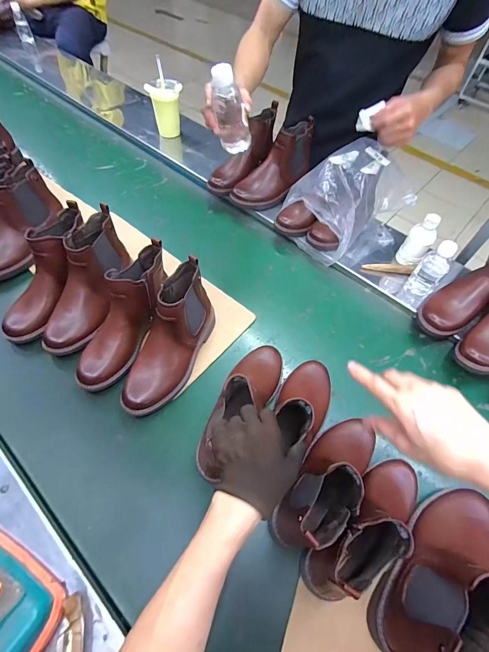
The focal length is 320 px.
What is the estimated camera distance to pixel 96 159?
3.677 ft

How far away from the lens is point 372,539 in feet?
1.520

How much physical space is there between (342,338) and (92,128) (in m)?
1.160

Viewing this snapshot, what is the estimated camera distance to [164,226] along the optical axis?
3.001ft

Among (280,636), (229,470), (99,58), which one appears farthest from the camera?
(99,58)

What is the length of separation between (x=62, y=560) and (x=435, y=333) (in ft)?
2.529

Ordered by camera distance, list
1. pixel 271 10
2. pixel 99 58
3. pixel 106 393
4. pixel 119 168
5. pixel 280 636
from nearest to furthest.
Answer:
pixel 280 636 → pixel 106 393 → pixel 271 10 → pixel 119 168 → pixel 99 58

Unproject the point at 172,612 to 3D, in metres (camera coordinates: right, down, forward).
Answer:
(-0.064, 0.252, 0.281)

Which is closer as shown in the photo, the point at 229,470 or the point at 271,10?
the point at 229,470

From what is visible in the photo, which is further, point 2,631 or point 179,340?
point 179,340

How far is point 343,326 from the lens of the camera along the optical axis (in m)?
0.716

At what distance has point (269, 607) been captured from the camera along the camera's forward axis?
45.6cm

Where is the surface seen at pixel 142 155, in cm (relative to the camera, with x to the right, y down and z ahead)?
(-34.6, -57.5, 108.2)

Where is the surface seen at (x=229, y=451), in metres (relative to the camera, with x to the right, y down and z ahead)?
(-0.017, 0.142, 0.364)

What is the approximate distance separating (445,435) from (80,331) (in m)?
0.642

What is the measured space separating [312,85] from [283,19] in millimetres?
149

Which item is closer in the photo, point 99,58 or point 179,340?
point 179,340

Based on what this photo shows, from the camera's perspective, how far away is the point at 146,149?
109.4cm

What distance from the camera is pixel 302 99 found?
88.4 centimetres

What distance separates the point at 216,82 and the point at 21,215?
53.9 cm

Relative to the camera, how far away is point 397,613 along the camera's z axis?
403 mm

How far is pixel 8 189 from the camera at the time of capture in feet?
2.325

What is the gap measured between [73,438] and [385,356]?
0.647 m
